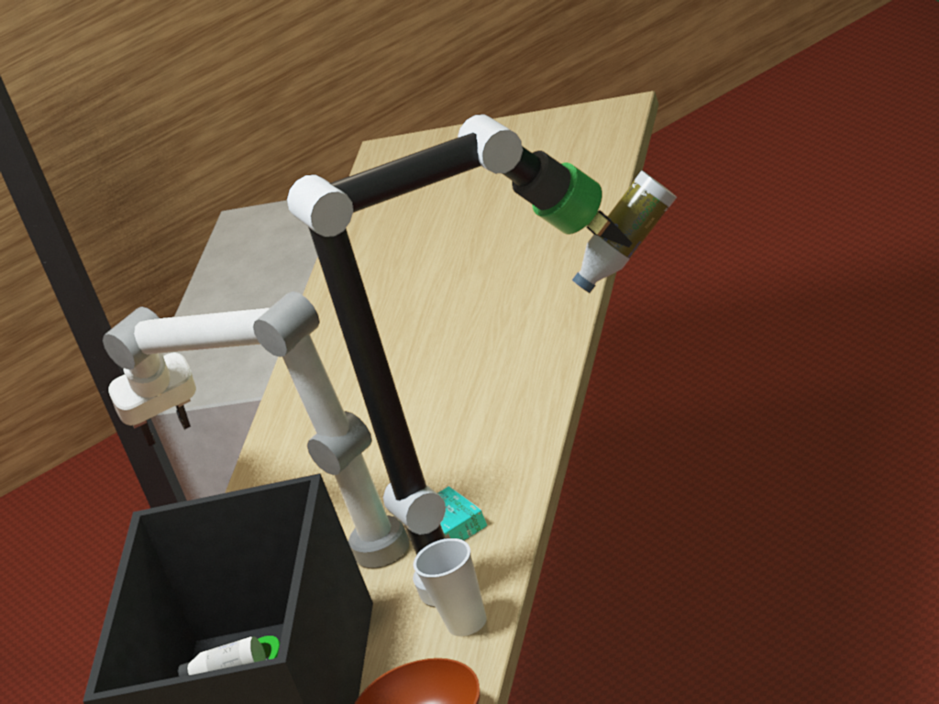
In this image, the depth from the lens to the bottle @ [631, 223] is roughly 400 cm.
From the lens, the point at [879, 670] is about 510 cm away.
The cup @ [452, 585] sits 395 cm from the camera.
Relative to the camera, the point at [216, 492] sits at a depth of 553 cm.
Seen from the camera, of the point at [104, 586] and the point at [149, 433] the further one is the point at [104, 586].
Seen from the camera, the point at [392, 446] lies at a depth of 395 cm.
